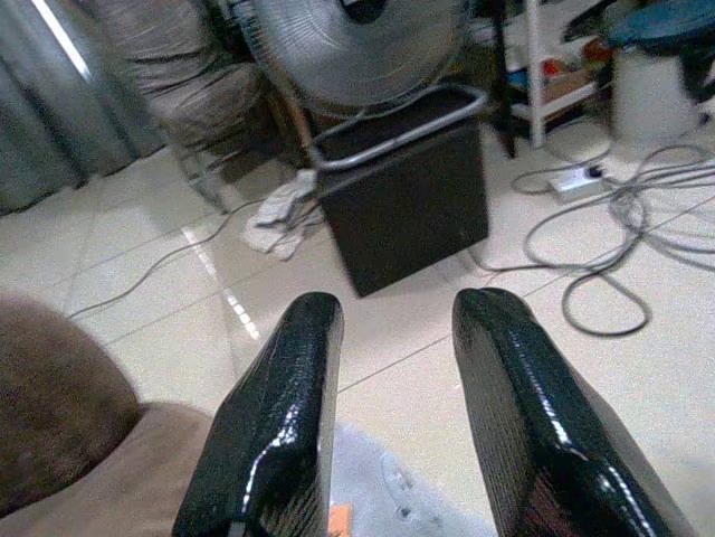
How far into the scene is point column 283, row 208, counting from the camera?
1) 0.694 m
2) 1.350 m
2) 1.350 m
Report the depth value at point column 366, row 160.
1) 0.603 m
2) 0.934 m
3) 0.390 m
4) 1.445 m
2) 0.934 m
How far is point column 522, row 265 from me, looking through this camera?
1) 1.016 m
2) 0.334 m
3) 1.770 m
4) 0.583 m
1) 1.016 m
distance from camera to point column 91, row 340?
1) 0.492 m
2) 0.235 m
1) 0.492 m
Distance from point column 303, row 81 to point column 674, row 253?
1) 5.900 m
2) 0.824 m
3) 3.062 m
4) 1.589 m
2) 0.824 m
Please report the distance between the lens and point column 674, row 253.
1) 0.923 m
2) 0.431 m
1) 0.923 m
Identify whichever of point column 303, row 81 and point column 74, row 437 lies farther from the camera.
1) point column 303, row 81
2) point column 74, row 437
1) point column 303, row 81
